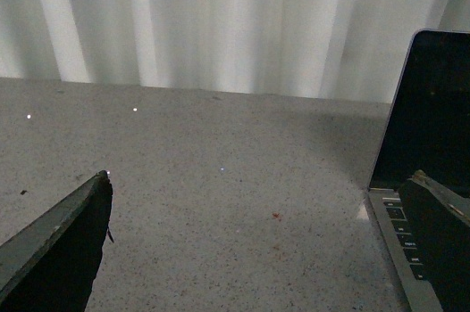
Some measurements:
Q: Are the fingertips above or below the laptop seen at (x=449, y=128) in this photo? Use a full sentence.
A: In the photo, the fingertips are below the laptop seen at (x=449, y=128).
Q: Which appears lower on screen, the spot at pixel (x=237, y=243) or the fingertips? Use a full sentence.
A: The spot at pixel (x=237, y=243) is lower in the picture.
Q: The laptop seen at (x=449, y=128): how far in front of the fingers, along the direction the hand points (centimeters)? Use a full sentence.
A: For the fingertips to be even with the laptop seen at (x=449, y=128), the arm must advance 24.5 cm.
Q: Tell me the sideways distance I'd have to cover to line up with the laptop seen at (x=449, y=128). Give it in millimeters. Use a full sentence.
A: To line the gripper up with the laptop seen at (x=449, y=128), it needs to move 235 mm right.
